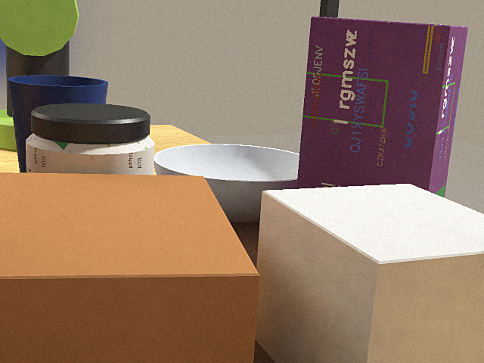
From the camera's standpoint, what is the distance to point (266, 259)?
13.85 inches

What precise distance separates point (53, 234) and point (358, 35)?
0.842 ft

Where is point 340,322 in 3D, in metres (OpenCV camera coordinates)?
(0.041, 0.059, 0.287)

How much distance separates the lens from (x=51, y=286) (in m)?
0.26

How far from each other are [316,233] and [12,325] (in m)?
0.13

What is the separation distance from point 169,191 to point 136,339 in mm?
128

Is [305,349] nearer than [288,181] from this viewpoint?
Yes

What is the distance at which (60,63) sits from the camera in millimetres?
806

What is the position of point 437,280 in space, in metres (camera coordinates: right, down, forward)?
(0.078, 0.039, 0.273)

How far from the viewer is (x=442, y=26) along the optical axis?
435mm

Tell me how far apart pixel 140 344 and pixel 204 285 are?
3.4 cm

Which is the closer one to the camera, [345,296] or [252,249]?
[345,296]

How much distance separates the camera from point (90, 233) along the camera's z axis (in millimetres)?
306

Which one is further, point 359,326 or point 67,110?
point 67,110

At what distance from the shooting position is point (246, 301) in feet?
0.90

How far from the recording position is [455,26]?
44.8 cm

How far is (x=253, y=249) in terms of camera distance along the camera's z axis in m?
0.51
